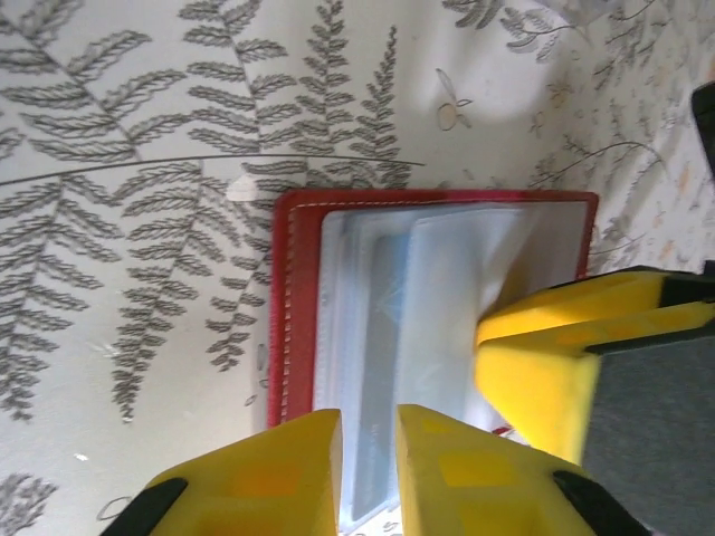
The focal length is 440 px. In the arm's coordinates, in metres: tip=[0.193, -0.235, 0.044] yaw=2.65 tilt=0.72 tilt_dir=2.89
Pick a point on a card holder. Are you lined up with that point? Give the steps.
Card holder: pixel (296, 318)
Spot straight below the gripper: (307, 383)
Gap right in the picture: about -0.002 m
Gap up in the picture: about 0.018 m
Picture right, in the arm's axes = (cos(yaw), sin(yaw)) = (cos(2.65), sin(2.65)) = (-0.882, 0.472)
Picture up, in the arm's axes = (-sin(yaw), cos(yaw)) = (-0.472, -0.882)
Move = gap right * picture right + gap up * picture up = -0.002 * (-0.882, 0.472) + 0.018 * (-0.472, -0.882) = (-0.007, -0.017) m
Goal = tip + move = (0.193, -0.235) + (-0.007, -0.017) = (0.186, -0.252) m
Distance to move = sqrt((-0.007)^2 + (-0.017)^2) = 0.018 m
Lined up (within 0.02 m)? 0.018 < 0.02, so yes
